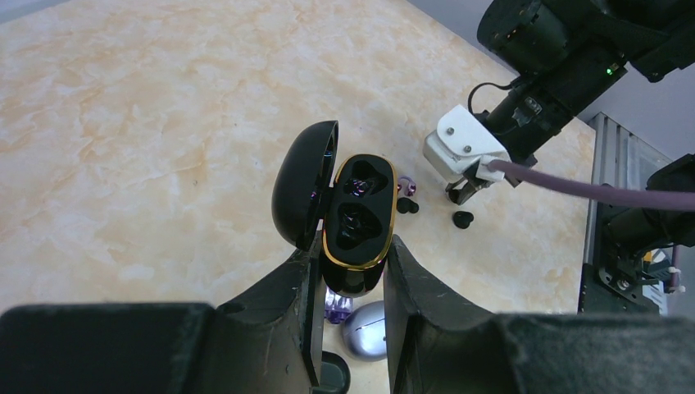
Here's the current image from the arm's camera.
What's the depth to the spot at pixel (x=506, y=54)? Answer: about 27.8 centimetres
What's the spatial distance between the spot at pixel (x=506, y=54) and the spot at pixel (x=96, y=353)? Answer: about 31.3 centimetres
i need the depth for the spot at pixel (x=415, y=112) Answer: about 51.3 centimetres
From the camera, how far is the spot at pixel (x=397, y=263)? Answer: about 10.6 centimetres
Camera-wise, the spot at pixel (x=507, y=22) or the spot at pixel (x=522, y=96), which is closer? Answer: the spot at pixel (x=507, y=22)
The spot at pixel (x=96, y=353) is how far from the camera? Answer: about 3.2 centimetres
